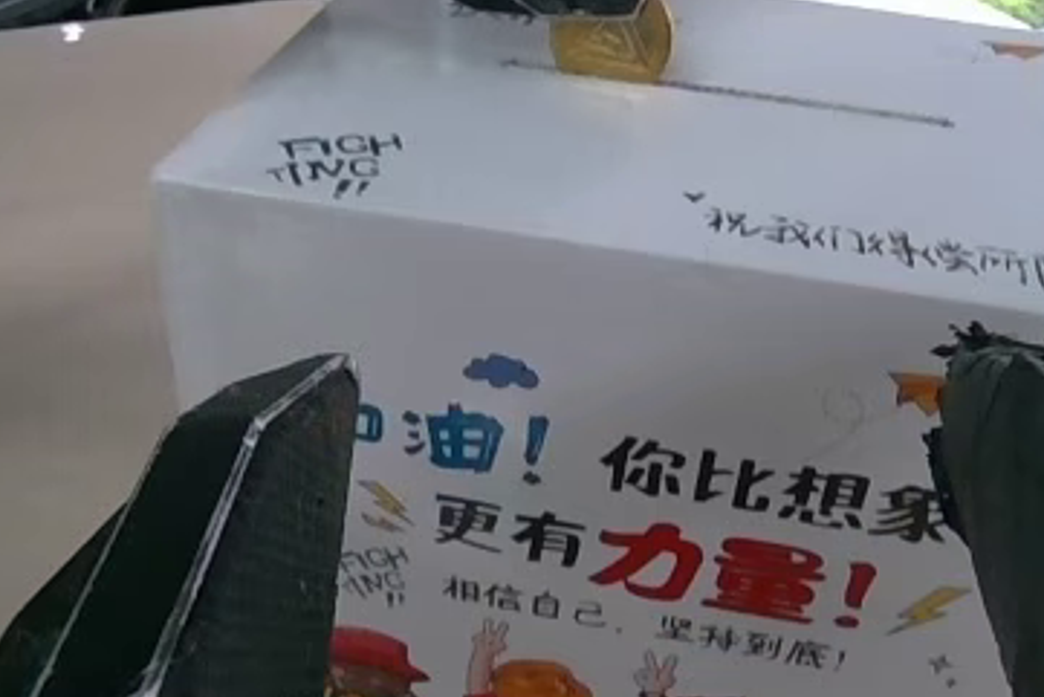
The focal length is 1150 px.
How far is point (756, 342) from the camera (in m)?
0.165
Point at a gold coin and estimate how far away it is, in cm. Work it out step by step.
Position in the image: (614, 41)
Edges: (550, 37), (672, 37)
Apparent span = 672 - 550 = 122 px
Real span ≈ 2.3 cm
Depth = focal length · real span / apparent span = 1150 · 2.3 / 122 = 21.7 cm
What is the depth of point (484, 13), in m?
0.223
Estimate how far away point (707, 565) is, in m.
0.189
